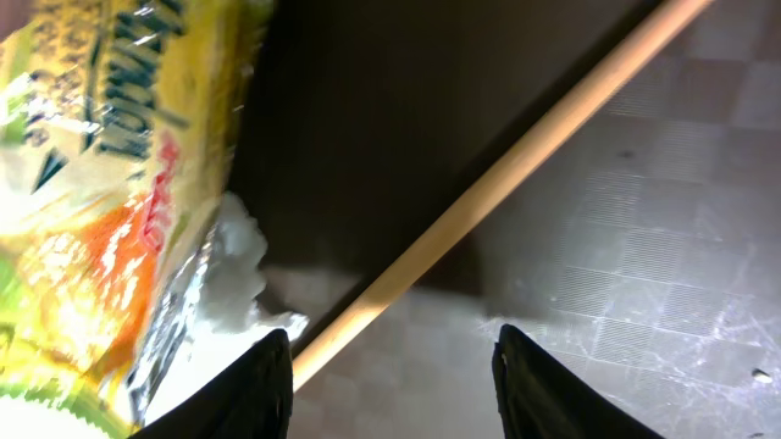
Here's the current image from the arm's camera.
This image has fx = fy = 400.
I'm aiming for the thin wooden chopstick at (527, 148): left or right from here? Right, I think.
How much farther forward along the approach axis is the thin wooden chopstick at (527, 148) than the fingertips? Estimated 2.1 cm.
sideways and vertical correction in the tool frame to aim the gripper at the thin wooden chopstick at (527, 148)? Shift 3.4 cm right and 4.7 cm up.
